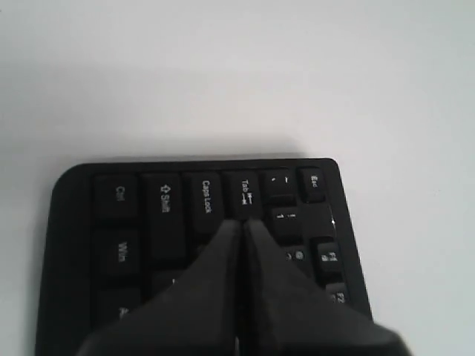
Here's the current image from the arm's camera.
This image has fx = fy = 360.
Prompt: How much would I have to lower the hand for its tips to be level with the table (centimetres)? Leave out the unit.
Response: 5.7

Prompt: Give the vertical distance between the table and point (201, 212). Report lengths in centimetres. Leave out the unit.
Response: 1.8

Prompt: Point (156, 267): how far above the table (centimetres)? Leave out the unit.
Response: 1.6

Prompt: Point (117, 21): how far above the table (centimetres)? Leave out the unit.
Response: 0.0

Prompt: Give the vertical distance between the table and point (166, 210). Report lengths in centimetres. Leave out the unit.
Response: 1.7

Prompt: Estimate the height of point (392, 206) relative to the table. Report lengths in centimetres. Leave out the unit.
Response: 0.0

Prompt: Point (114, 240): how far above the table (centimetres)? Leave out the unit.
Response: 1.5

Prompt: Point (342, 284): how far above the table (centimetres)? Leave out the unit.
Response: 2.1

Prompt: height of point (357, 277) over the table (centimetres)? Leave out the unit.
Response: 2.0

